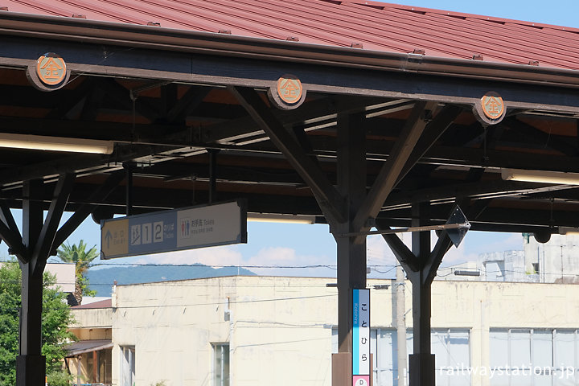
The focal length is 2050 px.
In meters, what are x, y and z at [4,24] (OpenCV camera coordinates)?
(-1.75, -1.04, 12.61)

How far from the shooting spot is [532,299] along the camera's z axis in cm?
7833

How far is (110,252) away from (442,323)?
54.3m

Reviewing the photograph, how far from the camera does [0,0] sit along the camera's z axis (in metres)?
13.5

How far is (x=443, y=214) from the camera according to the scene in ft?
96.9

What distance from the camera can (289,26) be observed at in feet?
51.7

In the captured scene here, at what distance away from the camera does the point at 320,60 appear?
46.8ft

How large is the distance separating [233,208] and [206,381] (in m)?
55.0

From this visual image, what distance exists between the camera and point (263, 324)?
2793 inches

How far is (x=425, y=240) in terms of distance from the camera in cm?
2698

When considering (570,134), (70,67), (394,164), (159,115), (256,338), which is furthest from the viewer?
(256,338)

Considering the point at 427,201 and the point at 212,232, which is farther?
the point at 427,201

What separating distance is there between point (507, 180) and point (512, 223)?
8880 mm

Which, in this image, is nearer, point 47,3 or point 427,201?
point 47,3

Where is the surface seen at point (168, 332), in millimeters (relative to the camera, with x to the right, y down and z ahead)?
(-4544, 5238, 76941)

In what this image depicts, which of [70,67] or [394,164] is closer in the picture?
[70,67]

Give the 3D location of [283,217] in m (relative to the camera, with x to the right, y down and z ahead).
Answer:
(-0.09, 0.35, 29.37)

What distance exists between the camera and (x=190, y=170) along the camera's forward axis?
25556mm

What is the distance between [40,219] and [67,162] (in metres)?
2.43

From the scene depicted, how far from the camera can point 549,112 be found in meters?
16.3

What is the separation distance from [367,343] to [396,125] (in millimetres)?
6478

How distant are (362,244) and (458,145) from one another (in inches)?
243

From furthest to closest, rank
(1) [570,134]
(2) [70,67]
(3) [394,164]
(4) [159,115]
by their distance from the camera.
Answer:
1. (1) [570,134]
2. (4) [159,115]
3. (3) [394,164]
4. (2) [70,67]
